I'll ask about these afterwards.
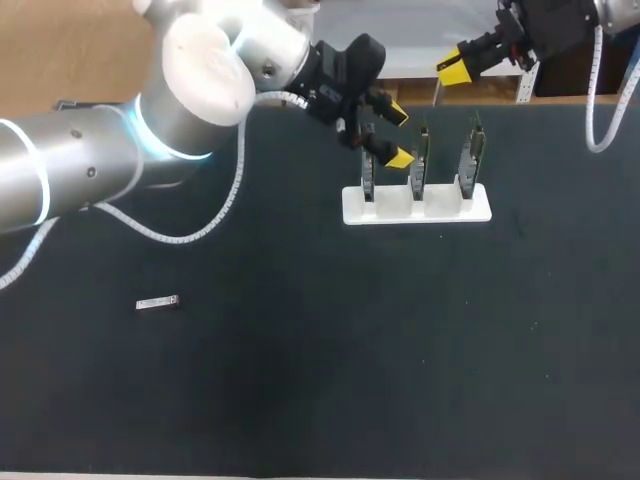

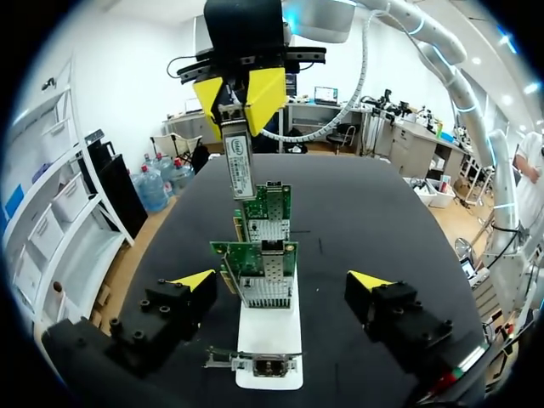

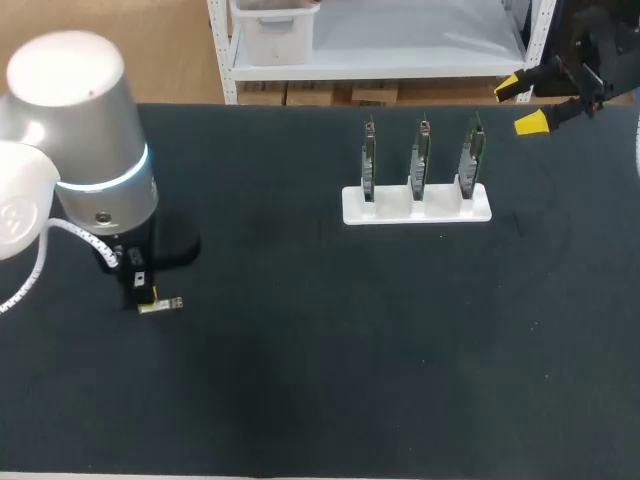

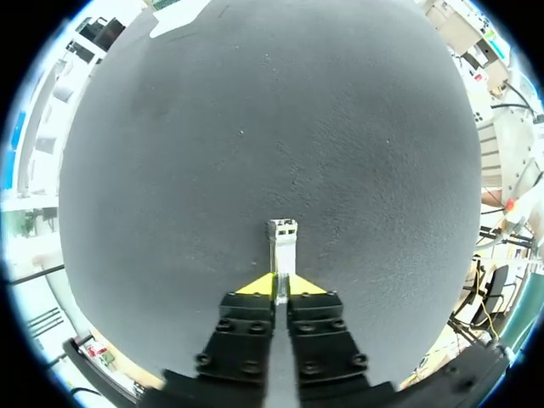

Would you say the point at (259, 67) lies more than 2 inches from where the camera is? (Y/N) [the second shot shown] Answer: Y
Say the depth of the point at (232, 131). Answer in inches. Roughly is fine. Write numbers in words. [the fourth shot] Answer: Four inches
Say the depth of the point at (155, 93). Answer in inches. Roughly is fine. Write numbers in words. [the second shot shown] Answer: Sixty-four inches
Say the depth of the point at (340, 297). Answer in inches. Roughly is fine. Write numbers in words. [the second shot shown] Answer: Nine inches
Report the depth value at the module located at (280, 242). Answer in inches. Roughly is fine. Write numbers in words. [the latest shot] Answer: Four inches
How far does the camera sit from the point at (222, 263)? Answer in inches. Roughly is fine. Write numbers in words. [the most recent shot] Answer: Four inches
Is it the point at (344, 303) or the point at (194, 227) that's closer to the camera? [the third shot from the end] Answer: The point at (344, 303)
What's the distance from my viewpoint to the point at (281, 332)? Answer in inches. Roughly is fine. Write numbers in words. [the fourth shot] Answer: Four inches
